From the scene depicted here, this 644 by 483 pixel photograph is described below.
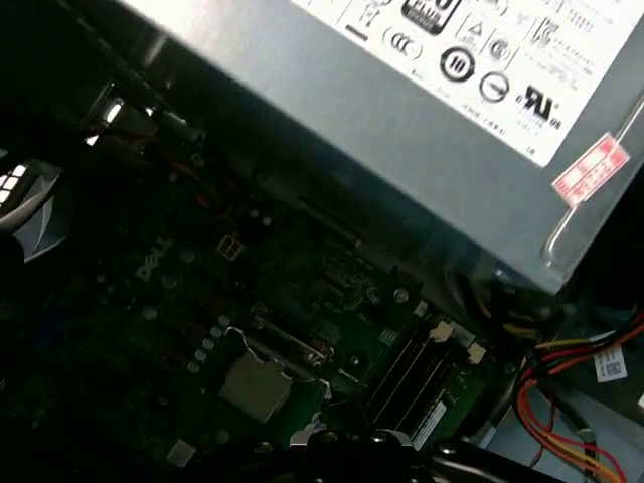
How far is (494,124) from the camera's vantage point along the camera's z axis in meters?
0.08

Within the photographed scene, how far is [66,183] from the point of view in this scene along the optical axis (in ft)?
0.46

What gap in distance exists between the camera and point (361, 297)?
22.0cm

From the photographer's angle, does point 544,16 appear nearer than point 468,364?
Yes

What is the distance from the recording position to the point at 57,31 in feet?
0.42

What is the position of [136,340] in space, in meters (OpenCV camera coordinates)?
(-0.101, 0.051, 0.214)

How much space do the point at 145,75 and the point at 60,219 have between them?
66 mm

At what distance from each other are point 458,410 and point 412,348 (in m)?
0.04

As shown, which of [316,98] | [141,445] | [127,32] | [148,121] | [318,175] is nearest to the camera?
[316,98]

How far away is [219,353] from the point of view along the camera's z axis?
0.700 ft

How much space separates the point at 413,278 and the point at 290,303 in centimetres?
7.2

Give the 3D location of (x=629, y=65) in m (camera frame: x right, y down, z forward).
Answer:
(0.060, -0.035, 0.077)

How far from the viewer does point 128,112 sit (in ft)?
0.61

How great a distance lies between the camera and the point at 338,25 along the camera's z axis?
7.5cm

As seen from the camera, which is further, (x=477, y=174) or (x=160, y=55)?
(x=160, y=55)

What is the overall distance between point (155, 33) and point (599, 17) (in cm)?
8.8

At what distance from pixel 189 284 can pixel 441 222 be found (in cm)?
16.8

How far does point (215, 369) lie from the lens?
21.4cm

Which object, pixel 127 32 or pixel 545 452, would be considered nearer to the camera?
pixel 127 32

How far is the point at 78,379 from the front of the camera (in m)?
0.21

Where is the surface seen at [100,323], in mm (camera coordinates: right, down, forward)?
(-120, 42, 214)

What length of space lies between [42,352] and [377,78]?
230mm

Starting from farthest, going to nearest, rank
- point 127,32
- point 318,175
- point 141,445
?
point 141,445 → point 318,175 → point 127,32
